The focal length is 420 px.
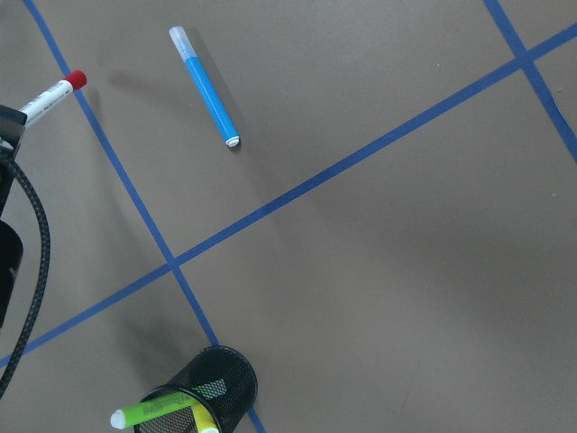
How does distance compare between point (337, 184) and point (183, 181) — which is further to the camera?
point (183, 181)

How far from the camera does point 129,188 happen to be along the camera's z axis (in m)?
0.47

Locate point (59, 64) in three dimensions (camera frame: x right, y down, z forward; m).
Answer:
(-0.262, -0.172, 0.474)

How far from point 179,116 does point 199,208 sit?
0.10 meters

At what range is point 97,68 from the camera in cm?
46.2

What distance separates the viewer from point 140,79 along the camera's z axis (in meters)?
0.45

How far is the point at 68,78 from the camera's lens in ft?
1.37

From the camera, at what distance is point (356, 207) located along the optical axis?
0.41 metres

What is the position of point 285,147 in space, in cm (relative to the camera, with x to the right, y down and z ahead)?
(-0.3, -6.8, 41.7)

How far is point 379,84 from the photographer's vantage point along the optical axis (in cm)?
38.8

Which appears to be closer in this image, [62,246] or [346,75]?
[346,75]

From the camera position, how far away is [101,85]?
463 millimetres

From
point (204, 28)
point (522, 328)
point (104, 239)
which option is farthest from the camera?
point (104, 239)

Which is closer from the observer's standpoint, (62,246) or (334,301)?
(334,301)

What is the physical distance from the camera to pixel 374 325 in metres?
0.41

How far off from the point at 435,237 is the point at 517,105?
13.4cm

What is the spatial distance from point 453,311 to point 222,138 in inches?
11.21

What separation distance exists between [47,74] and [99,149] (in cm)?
11.0

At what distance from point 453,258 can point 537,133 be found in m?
0.13

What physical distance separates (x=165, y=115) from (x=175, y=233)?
0.13 m

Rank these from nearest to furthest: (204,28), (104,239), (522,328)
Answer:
(522,328) → (204,28) → (104,239)

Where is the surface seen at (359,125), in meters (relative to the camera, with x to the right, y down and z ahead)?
(0.067, -0.085, 0.396)

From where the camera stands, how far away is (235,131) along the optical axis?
1.388 ft
